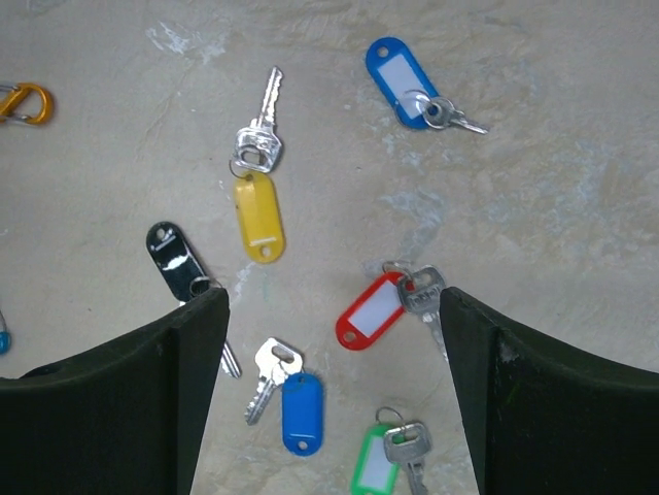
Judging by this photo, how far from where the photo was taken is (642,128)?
0.186 metres

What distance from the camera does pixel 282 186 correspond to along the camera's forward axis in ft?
0.699

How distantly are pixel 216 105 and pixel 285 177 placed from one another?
0.054m

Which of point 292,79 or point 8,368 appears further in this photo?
point 8,368

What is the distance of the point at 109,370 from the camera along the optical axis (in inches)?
2.95

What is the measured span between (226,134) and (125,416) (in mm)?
168

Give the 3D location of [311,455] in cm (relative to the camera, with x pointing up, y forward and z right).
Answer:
(-11.3, 22.5, -1.4)

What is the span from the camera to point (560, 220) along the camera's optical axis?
0.195 m

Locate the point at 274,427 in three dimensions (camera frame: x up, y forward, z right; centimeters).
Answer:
(-9.8, 22.6, -3.5)

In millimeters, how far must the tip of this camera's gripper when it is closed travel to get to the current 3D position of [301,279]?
69

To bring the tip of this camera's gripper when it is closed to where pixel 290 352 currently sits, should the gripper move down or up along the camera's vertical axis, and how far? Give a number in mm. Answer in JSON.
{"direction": "down", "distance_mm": 37}

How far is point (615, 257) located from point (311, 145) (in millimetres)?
159

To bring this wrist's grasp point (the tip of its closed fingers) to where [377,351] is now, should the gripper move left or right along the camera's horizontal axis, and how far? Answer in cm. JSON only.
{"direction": "right", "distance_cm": 2.3}

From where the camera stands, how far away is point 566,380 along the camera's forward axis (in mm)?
68

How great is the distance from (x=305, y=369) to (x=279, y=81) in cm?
15.3

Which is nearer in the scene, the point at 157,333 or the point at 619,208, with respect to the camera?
the point at 157,333

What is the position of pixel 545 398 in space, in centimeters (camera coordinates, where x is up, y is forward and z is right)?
(-2.7, 7.4, 3.9)

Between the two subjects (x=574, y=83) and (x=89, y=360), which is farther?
(x=574, y=83)

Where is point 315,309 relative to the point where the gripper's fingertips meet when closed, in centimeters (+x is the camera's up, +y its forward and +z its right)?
(-1.5, 6.7, -1.0)

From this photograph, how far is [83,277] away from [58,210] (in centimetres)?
4.2

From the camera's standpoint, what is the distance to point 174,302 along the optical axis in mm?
228

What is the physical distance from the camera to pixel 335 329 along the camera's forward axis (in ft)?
0.695

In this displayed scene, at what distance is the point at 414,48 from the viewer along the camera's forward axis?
197 mm

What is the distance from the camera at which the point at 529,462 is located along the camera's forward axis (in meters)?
0.081

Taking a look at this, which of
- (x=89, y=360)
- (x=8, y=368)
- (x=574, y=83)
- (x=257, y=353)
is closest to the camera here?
(x=89, y=360)

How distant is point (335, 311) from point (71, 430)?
0.159 metres

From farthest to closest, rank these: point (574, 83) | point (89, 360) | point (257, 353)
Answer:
point (257, 353) > point (574, 83) > point (89, 360)
